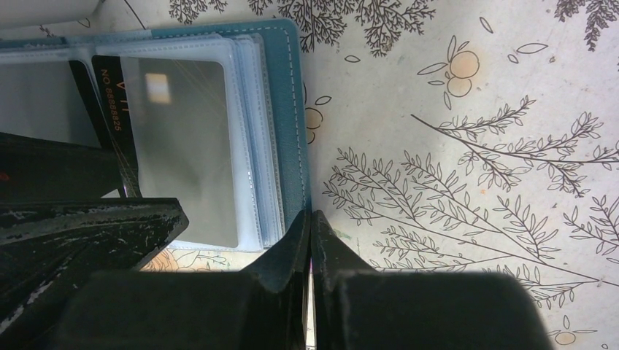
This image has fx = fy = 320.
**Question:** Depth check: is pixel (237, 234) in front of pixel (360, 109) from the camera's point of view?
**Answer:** no

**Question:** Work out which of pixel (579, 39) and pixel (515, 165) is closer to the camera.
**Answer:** Pixel (579, 39) and pixel (515, 165) differ in depth, and the closer of them is pixel (579, 39).

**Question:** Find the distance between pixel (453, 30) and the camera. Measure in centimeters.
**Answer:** Pixel (453, 30) is at a depth of 11.1 cm.

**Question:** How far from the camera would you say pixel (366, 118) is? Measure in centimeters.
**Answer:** Pixel (366, 118) lies at roughly 12.9 cm from the camera.

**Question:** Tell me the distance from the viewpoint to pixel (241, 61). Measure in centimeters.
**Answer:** Looking through the camera, pixel (241, 61) is about 12.0 cm away.

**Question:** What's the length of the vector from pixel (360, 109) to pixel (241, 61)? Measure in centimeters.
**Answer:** The real-world distance between pixel (360, 109) and pixel (241, 61) is approximately 5.0 cm.

